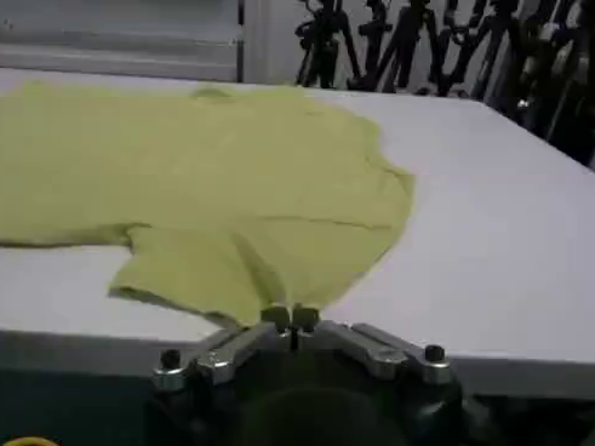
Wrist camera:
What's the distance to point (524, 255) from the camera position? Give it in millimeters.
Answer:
313 millimeters
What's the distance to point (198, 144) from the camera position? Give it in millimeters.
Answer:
446 millimeters
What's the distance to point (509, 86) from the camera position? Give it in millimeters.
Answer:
1251 millimeters
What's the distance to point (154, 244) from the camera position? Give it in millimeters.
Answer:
270 millimeters
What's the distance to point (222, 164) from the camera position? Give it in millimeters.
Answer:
405 millimeters
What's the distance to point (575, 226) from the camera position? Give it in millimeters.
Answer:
362 millimeters
